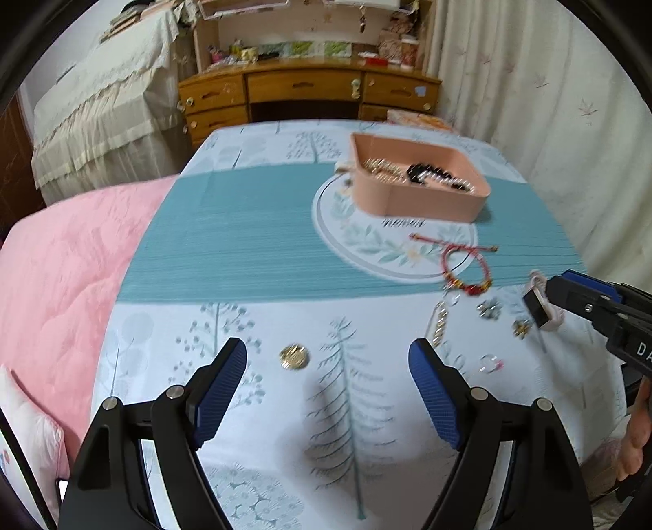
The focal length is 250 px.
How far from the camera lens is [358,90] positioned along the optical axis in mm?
844

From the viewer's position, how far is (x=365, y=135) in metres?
0.314

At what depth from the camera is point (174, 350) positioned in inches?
7.23

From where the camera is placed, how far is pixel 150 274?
22.9 cm

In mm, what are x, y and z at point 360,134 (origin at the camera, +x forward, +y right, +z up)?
(313, 50, 201)

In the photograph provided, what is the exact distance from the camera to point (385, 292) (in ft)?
0.722

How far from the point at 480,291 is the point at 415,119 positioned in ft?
2.771

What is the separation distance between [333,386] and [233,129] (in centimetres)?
51.5

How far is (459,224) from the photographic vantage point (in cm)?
27.7

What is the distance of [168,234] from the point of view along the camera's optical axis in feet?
0.864

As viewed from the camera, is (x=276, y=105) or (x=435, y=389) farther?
(x=276, y=105)

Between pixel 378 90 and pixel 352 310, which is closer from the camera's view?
pixel 352 310

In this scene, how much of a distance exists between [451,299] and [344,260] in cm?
11.1

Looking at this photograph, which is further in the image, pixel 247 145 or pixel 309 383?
pixel 247 145

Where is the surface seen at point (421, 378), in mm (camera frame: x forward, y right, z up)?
(96, 42, -44)

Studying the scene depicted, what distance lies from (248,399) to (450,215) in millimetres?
288

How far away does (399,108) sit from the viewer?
0.893 meters
